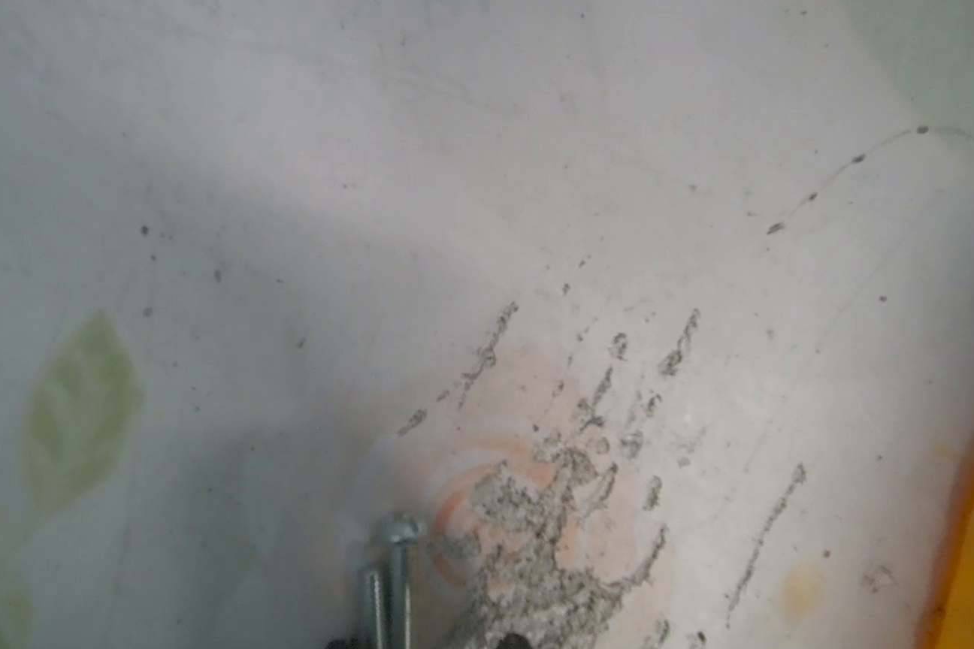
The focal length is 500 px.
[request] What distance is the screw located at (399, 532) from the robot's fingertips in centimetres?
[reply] Distance from the fingertips to the screw located at (399, 532): 1.9 cm.
